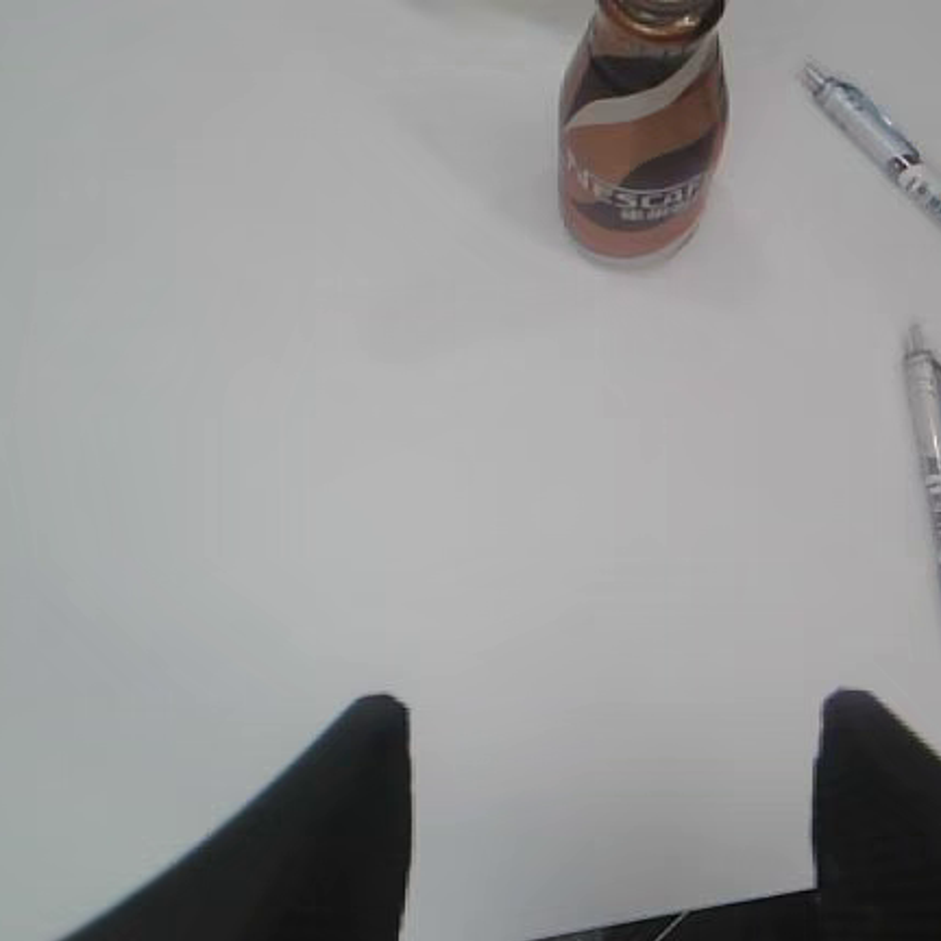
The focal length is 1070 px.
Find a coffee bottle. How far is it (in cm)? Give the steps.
Position in the image: (645, 103)
Endpoints: (560, 131), (724, 131)
Size in pixels = 724 - 560 = 164 px
True size ≈ 5.3 cm
Depth = focal length × true size / size in pixels = 1070 × 5.3 / 164 = 34.6 cm
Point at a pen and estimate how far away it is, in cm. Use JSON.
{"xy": [839, 99], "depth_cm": 44.1}
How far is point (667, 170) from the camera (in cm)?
35.2
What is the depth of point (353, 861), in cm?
9.6
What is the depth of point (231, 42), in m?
0.441
